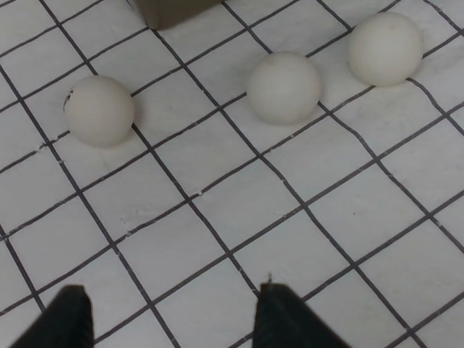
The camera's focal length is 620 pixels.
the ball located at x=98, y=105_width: 3.9cm
